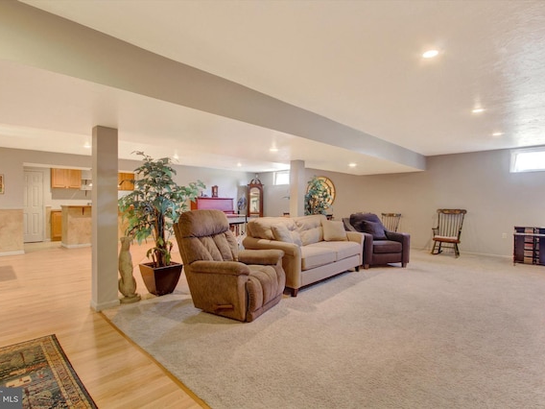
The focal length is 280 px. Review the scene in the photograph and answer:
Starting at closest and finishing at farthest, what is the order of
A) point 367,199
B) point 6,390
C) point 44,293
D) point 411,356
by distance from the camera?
point 6,390 → point 411,356 → point 44,293 → point 367,199

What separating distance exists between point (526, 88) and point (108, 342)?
193 inches

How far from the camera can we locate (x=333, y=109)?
3889mm

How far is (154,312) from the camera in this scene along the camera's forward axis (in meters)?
3.12

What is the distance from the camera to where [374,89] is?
3173mm

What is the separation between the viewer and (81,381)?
6.23ft

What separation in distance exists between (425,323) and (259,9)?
3223 mm

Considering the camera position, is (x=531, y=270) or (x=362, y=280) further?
(x=531, y=270)

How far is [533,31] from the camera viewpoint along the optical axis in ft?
6.88

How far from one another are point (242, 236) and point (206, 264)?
17.2ft

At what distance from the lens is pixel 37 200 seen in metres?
7.97

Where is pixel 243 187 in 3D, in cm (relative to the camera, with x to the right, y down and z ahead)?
(-119, -68, 1135)

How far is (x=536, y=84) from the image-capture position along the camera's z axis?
3032 millimetres

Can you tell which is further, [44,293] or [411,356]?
[44,293]

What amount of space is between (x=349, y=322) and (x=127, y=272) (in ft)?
8.67

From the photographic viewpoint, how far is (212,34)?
2.09 metres

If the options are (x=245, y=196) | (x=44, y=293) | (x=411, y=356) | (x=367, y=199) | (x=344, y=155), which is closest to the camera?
(x=411, y=356)

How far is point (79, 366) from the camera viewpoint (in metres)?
2.07

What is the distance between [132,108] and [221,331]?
2.28m

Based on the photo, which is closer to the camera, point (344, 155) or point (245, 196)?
point (344, 155)

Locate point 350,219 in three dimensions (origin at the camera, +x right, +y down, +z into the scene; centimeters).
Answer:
(161, 31, 591)

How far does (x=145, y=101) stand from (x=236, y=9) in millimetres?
1149

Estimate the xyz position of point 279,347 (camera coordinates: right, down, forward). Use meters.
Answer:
(0.06, 1.22, 2.42)
